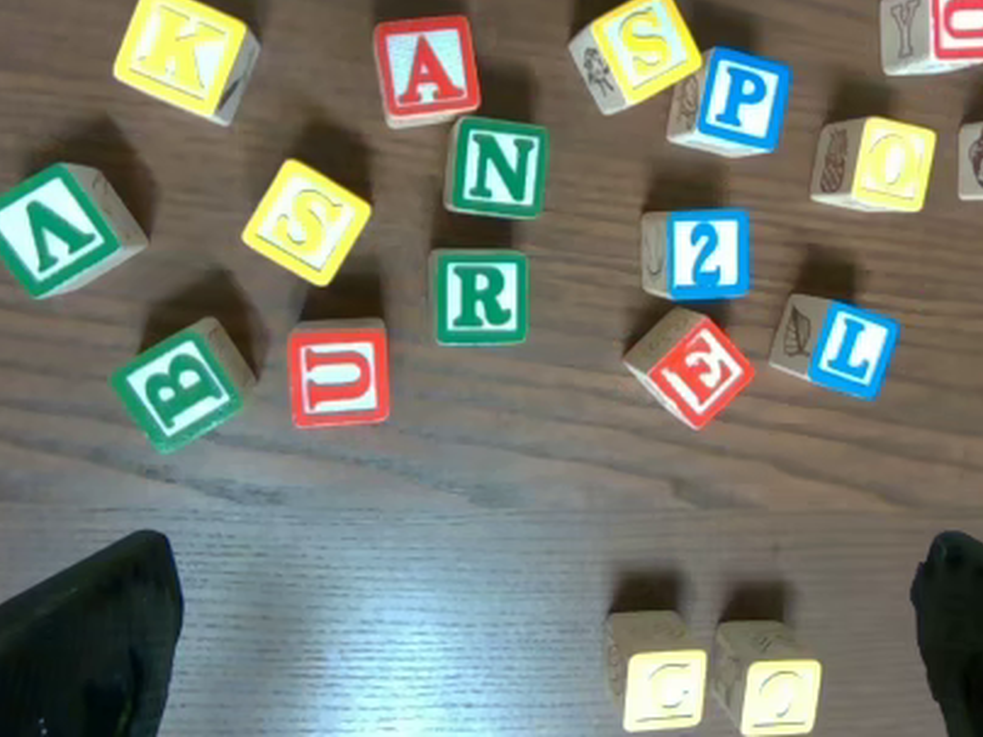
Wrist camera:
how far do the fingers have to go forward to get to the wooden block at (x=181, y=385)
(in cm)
The wooden block at (x=181, y=385): 13 centimetres.
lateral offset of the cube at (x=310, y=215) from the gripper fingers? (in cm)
Approximately 7 centimetres to the left.
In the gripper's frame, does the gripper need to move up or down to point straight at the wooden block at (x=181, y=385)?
Move down.
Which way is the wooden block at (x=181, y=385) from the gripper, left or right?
Left, judging by the image.
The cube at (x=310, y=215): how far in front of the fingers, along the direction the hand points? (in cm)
16 centimetres or so.
